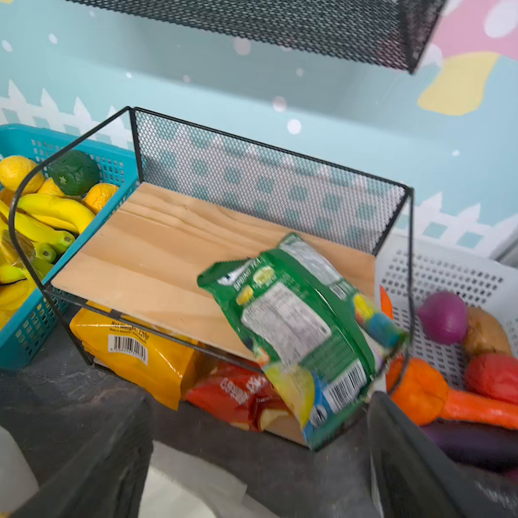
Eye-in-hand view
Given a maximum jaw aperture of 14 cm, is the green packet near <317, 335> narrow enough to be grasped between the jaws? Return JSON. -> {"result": true}
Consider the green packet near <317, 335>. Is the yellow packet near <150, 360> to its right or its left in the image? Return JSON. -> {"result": "left"}
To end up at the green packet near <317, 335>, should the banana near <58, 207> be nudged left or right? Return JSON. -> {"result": "right"}
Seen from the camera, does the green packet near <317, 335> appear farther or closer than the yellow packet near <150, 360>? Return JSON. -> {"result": "closer"}
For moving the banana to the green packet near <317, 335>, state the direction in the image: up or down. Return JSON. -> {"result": "down"}
